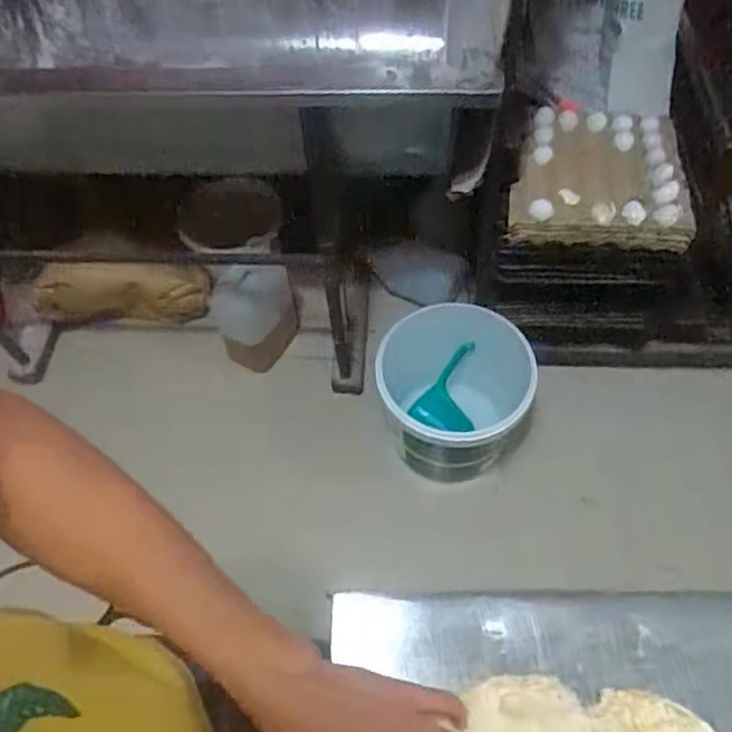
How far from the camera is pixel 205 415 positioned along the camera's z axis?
5.907 feet

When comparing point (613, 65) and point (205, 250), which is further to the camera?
point (205, 250)

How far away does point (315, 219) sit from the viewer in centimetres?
147.5

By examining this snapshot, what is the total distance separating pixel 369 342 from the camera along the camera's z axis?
1.72 metres

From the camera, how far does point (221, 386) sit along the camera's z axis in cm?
179.6

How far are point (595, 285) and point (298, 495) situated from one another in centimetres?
92.1

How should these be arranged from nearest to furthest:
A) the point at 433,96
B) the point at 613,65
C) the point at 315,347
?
the point at 433,96, the point at 613,65, the point at 315,347

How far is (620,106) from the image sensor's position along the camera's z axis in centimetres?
138.0

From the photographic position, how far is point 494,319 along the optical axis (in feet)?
4.78

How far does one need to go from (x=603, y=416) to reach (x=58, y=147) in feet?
4.71

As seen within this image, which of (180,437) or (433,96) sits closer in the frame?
(433,96)

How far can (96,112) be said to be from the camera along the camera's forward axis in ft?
3.69

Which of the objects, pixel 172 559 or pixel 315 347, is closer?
pixel 172 559

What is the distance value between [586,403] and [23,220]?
4.853ft

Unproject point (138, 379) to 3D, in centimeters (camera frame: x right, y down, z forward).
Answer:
(-61.9, 3.7, 181.8)

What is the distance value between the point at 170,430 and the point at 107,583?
1.47 meters

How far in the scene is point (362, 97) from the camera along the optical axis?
95.3cm

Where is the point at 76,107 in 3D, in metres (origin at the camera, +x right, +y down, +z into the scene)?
(-0.496, -0.443, 1.132)

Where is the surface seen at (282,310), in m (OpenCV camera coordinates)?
(-0.202, -0.135, 1.610)

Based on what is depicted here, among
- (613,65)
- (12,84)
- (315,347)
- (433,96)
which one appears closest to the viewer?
(433,96)

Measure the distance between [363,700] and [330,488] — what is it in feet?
4.30

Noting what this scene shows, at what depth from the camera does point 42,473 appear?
354 millimetres

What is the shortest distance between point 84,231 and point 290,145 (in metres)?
0.70
